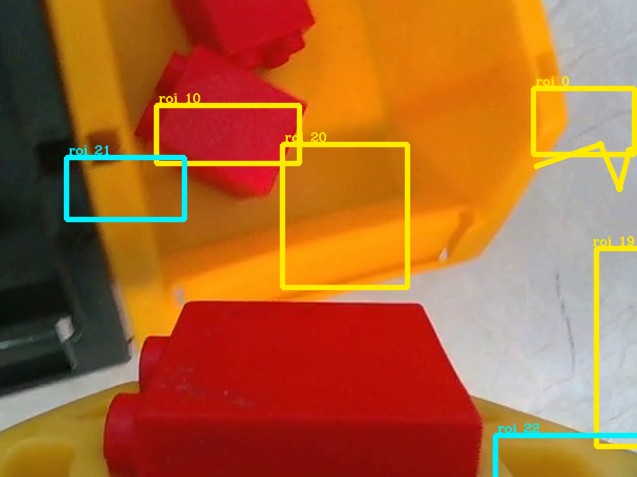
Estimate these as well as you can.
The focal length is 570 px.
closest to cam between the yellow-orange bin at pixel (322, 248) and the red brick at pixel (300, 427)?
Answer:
the red brick
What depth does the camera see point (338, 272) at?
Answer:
approx. 17.6 centimeters
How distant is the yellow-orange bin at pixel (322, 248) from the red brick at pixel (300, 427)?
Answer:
approx. 10.5 centimeters
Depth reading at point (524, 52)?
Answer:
approx. 14.8 centimeters
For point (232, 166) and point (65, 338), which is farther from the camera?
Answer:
point (232, 166)
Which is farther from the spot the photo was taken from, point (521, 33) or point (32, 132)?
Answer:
point (521, 33)
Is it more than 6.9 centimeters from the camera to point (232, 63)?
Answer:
yep
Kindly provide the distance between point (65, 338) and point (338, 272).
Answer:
approx. 8.0 centimeters
